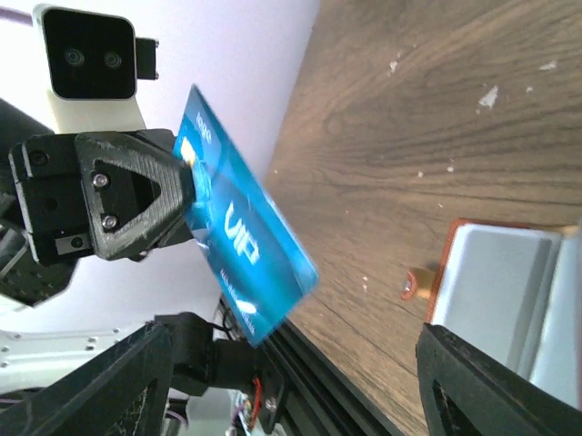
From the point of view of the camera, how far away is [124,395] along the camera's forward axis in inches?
3.03

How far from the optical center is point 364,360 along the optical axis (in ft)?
1.025

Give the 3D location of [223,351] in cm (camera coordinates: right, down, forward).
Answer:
(-8.6, 17.4, 46.1)

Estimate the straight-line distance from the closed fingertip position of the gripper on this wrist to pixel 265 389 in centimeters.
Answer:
38.9

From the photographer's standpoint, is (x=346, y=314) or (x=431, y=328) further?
(x=346, y=314)

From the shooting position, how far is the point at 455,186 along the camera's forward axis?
275 mm

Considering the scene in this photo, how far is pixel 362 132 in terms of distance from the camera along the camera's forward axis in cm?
42.7

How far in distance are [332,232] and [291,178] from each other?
0.196m

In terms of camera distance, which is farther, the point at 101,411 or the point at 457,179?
the point at 457,179

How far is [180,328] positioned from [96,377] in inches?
15.84

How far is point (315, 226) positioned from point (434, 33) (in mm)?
255

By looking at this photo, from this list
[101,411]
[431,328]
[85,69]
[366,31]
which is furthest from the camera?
[366,31]

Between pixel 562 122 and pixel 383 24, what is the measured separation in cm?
31.3

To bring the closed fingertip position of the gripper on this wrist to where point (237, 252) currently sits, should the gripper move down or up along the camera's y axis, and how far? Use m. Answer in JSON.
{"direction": "up", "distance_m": 0.022}

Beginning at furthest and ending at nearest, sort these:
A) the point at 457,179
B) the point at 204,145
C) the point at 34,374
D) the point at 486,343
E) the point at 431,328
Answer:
the point at 34,374 → the point at 457,179 → the point at 486,343 → the point at 204,145 → the point at 431,328

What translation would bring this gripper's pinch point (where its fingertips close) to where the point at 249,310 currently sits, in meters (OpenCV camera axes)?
(-0.016, -0.001, 0.034)

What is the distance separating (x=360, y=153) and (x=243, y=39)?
48.3 cm

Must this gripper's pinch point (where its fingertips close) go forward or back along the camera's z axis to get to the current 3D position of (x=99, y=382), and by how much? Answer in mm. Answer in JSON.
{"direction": "back", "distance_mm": 30}

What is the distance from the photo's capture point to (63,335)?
0.415m

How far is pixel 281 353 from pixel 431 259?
9.72 inches

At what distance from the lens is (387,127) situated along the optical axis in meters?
0.381

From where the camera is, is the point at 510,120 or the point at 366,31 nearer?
the point at 510,120

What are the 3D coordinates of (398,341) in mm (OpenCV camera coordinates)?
(88, 98, 282)

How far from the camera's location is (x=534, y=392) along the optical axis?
0.061 m

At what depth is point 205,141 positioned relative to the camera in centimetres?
13.0

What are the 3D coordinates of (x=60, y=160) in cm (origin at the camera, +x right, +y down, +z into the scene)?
(-11.5, -2.9, 17.6)

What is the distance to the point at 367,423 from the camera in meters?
0.289
